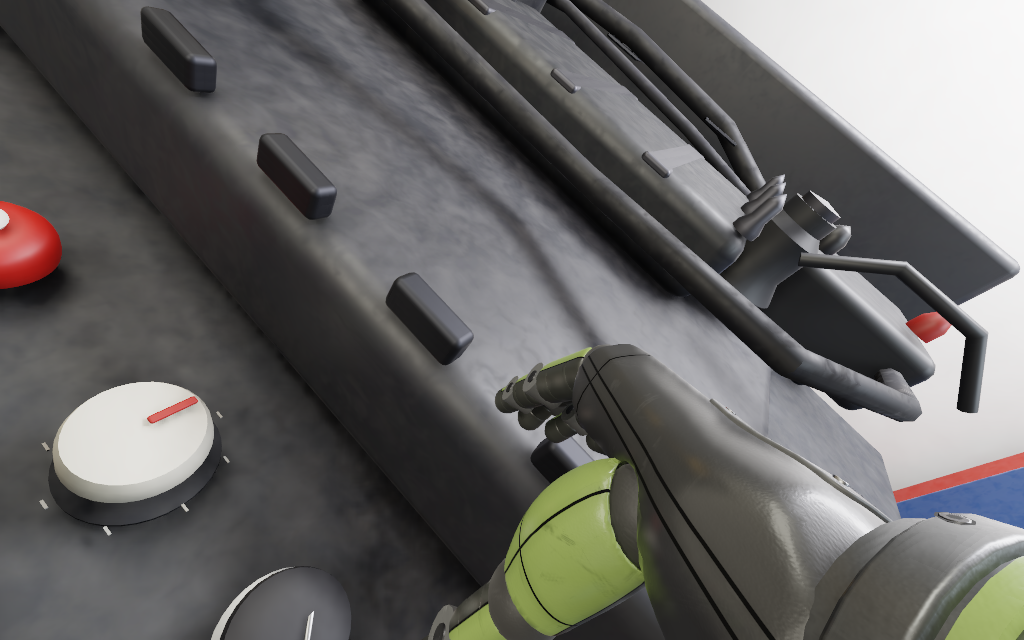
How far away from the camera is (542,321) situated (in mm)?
503

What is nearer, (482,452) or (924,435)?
(482,452)

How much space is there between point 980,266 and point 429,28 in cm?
146.3

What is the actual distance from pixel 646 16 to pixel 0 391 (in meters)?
1.588

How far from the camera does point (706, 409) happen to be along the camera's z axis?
9.7 cm

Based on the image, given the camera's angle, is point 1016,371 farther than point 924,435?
No

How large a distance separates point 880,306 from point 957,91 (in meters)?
1.647

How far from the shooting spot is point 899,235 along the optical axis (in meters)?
1.118

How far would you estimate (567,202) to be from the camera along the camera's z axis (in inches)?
30.66

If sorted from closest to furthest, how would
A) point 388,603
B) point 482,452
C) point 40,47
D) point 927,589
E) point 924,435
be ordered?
point 927,589, point 482,452, point 388,603, point 40,47, point 924,435

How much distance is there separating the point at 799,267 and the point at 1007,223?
6.270 ft

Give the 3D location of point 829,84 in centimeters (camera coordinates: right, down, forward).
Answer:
(146.4, -108.6, 185.2)

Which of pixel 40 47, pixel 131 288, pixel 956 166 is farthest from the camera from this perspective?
pixel 956 166

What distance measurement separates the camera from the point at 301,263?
1.335ft

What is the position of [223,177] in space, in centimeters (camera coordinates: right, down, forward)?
(-30.4, -15.0, 42.3)

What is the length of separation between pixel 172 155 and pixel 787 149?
1.426 metres

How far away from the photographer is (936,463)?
217.9cm

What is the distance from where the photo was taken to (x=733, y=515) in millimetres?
68

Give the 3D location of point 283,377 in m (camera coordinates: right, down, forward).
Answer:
(-0.294, 0.074, 0.517)

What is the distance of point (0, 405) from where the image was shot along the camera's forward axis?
0.369 metres

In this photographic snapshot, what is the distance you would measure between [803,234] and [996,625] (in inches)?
32.35

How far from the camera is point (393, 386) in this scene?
0.399 meters

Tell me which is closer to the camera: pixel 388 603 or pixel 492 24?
pixel 388 603
